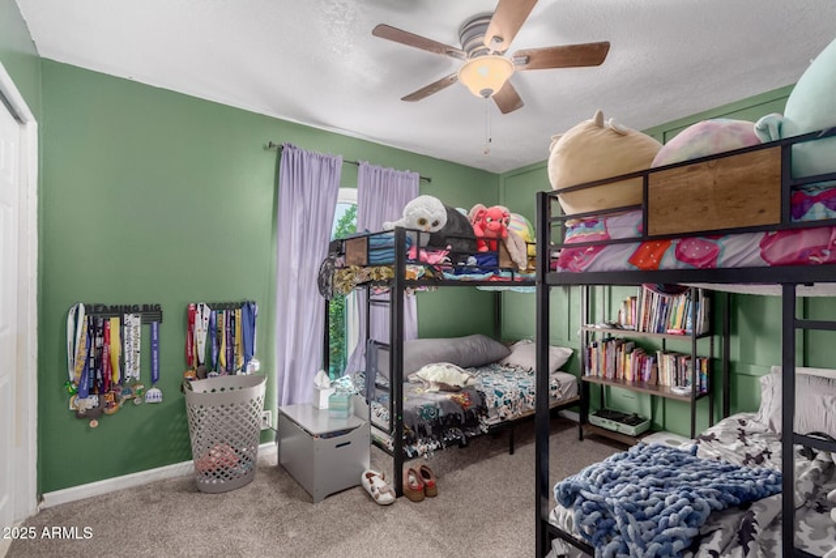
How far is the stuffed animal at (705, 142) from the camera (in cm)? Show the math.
Opposite edges: (651, 163), (759, 139)
Actual span ≈ 30.3 cm
Apparent span = √((759 - 651)² + (163 - 139)²) = 111 px
Focal length ≈ 410 px
Distance from the camera = focal length · actual span / apparent span = 410 · 30.3 / 111 = 111.9 cm
